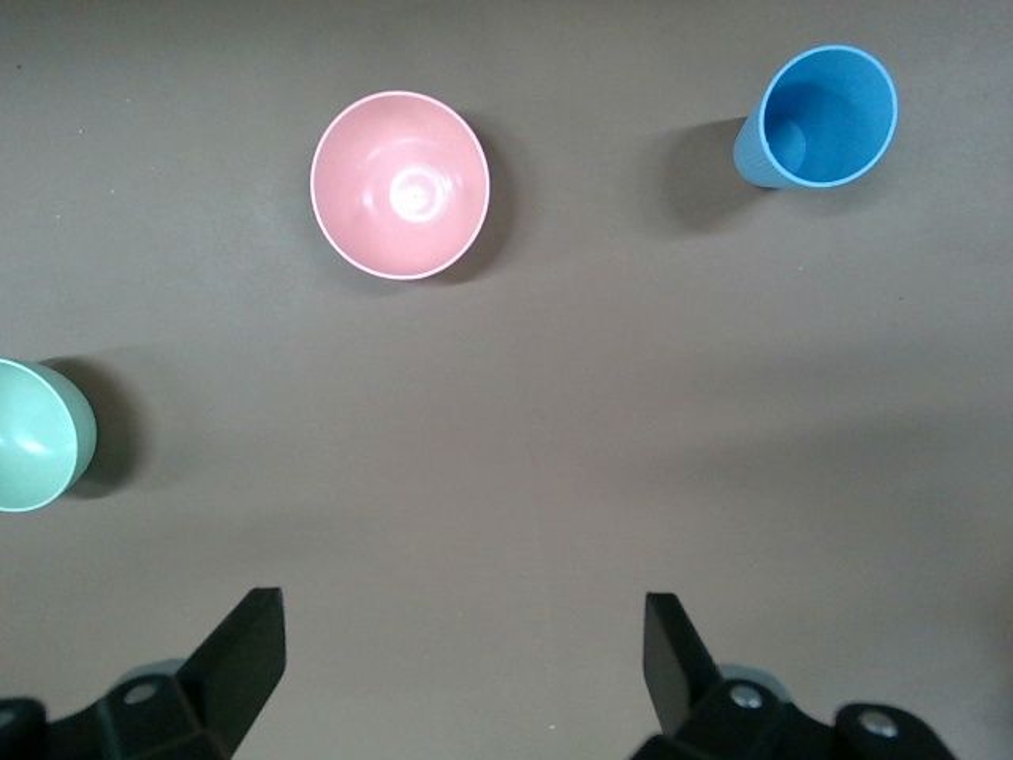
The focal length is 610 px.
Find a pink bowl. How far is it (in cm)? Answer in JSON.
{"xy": [399, 174], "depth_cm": 49.1}
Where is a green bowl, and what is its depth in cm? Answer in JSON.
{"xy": [48, 418], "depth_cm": 56.0}
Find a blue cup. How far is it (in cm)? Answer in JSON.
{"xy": [820, 127], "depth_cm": 44.6}
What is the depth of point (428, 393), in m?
0.534
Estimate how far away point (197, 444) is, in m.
0.561
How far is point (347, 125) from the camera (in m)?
0.453
